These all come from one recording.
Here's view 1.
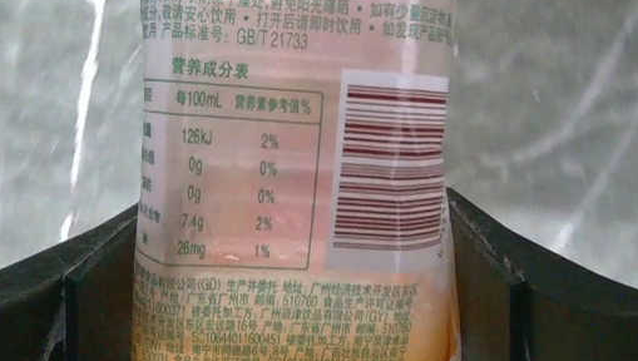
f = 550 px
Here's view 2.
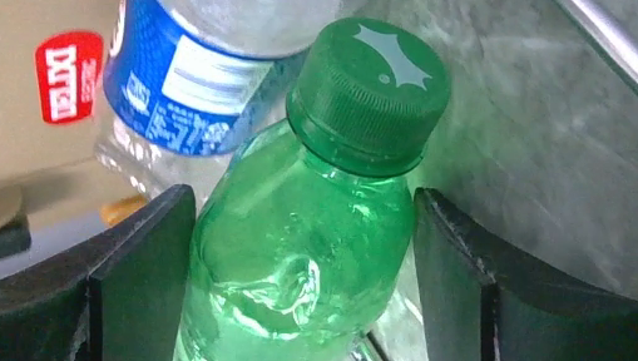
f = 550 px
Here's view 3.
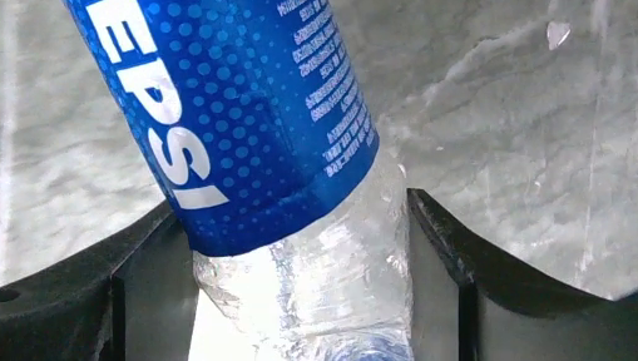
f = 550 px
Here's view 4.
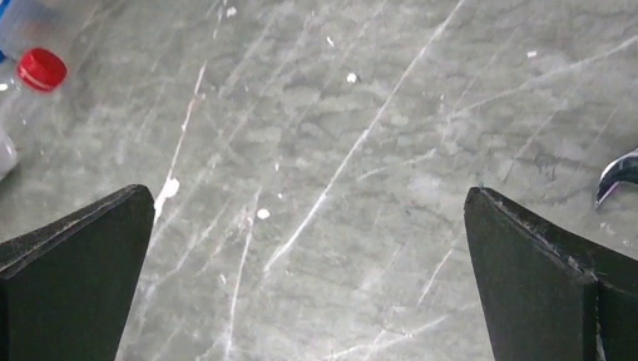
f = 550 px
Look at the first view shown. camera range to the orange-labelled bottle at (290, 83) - 9 centimeters
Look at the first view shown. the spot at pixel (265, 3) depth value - 8 centimeters
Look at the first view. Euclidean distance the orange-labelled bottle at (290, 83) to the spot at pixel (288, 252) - 3 centimeters
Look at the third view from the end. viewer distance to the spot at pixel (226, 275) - 13 centimeters
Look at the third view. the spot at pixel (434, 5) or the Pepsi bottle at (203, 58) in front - The Pepsi bottle at (203, 58)
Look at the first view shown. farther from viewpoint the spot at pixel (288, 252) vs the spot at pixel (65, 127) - The spot at pixel (65, 127)
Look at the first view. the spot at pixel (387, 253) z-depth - 9 centimeters
